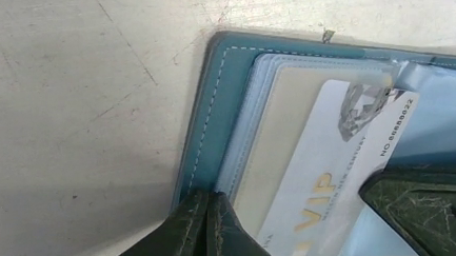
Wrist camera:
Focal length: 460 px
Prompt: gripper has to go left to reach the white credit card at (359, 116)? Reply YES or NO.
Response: NO

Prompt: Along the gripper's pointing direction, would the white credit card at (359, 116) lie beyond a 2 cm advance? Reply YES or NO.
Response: YES

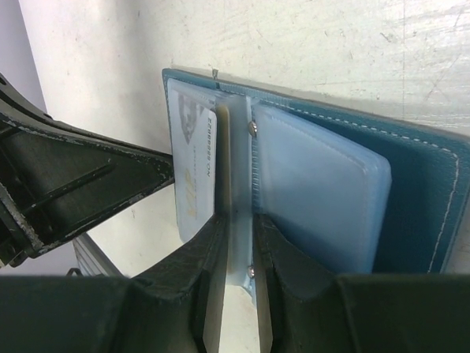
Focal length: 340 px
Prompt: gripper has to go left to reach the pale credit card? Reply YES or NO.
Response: YES

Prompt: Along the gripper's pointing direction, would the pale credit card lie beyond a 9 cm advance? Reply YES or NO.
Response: NO

